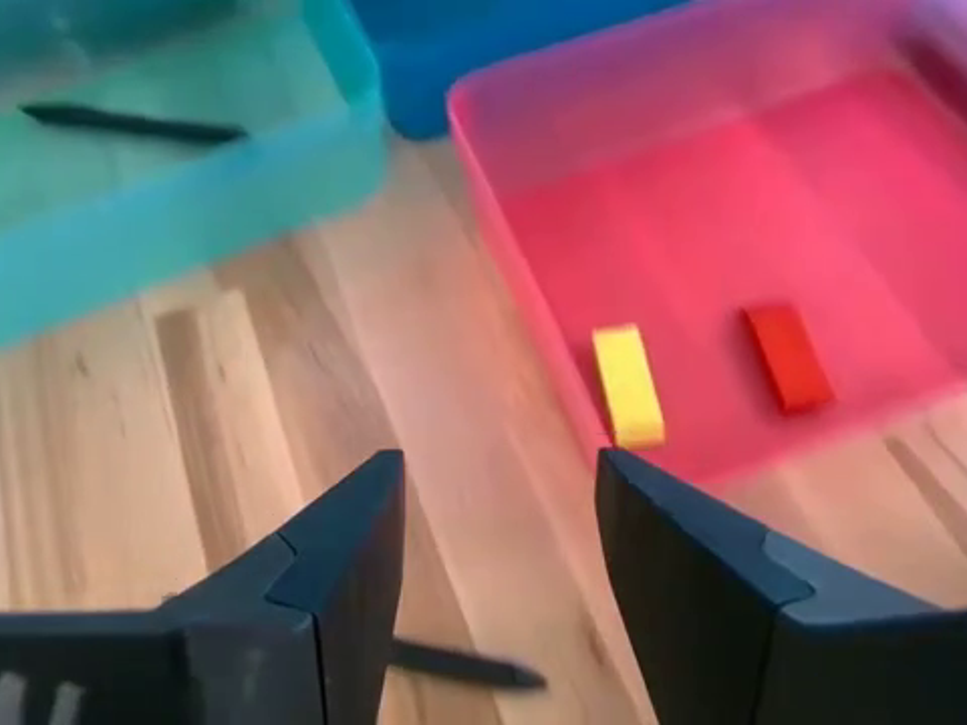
If the picture were rotated 270 degrees clockwise, would the dark pen at column 135, row 123 appear below or above the yellow eraser block at column 631, row 387? below
After rotating the photo 90 degrees clockwise, is the red eraser block at column 786, row 357 lower or higher than the dark pen at column 135, row 123? lower
Tapping the pale teal translucent bin at column 55, row 192 on its right edge sends it which way, away from the centre or toward the centre of the image? away from the centre
If I poke the red eraser block at column 786, row 357 on its left side, will it slide toward the centre of the photo? no
